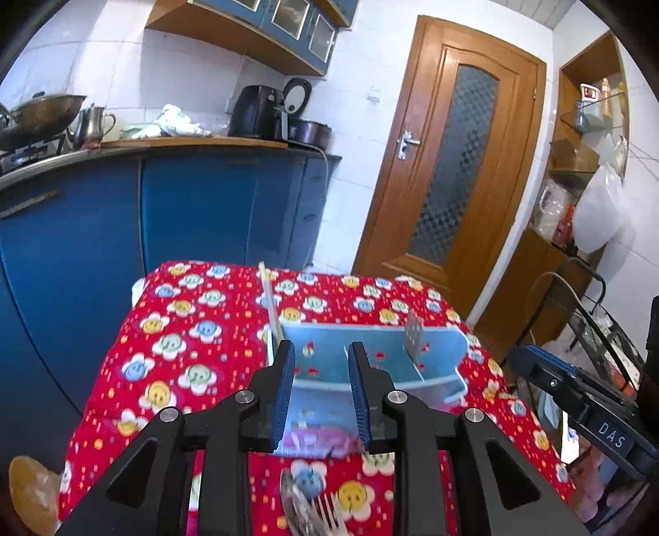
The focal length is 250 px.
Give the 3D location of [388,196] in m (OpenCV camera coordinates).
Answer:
(0.378, -0.504, 1.408)

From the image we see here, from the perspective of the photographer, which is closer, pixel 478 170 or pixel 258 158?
pixel 258 158

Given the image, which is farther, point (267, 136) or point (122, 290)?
point (267, 136)

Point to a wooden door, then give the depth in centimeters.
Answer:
(449, 165), 120.7 centimeters

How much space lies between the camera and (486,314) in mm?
1305

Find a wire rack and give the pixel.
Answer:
(597,330)

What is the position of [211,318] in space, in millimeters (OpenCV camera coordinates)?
(-151, 48, 314)

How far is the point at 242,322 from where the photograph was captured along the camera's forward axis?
325mm

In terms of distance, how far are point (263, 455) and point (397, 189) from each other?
146.0 centimetres

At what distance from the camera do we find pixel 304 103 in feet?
4.321

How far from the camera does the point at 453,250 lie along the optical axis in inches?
55.08

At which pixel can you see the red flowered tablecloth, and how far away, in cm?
(185, 330), 28.3 cm

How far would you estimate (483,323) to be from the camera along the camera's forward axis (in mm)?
1306

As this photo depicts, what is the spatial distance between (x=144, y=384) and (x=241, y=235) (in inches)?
31.05

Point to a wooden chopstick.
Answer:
(269, 305)

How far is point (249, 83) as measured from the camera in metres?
1.073

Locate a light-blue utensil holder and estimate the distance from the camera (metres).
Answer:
[371, 340], 0.215 metres

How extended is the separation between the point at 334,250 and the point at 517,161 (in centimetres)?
134.0

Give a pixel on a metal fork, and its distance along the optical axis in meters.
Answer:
(413, 340), 0.201 meters

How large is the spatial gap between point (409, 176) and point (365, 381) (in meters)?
1.467

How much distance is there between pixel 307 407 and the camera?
154 mm

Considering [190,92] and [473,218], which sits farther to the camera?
[473,218]

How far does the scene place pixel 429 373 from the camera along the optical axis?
0.841ft
